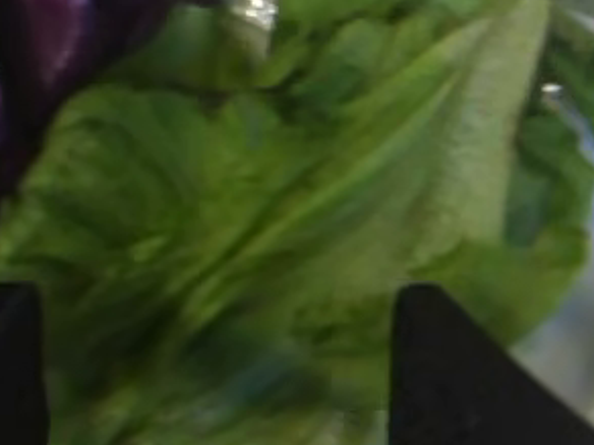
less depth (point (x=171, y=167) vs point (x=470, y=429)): point (x=470, y=429)
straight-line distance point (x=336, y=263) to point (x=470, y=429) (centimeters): 4.8
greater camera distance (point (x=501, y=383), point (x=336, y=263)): point (x=336, y=263)
